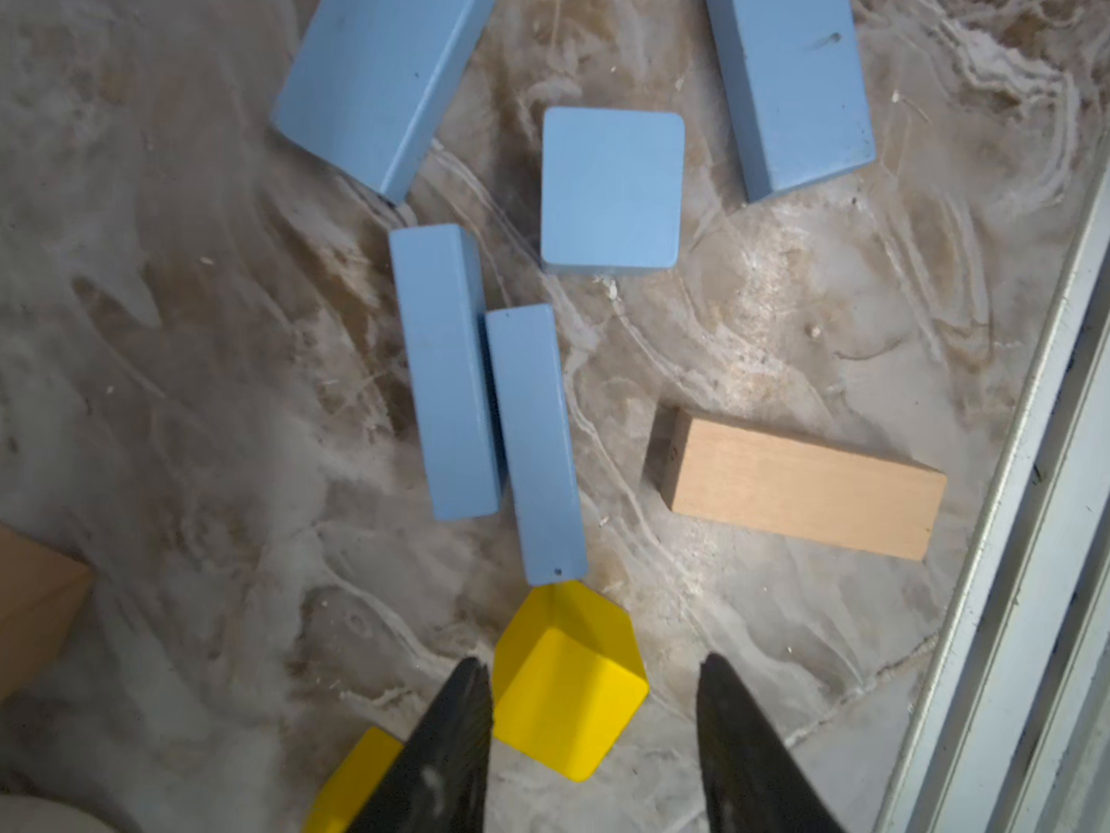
**is the cube at (613, 152) thinner than 1 cm across**
No.

**i need the depth for the cube at (613, 152)
Roughly is fine.**
Around 11 cm.

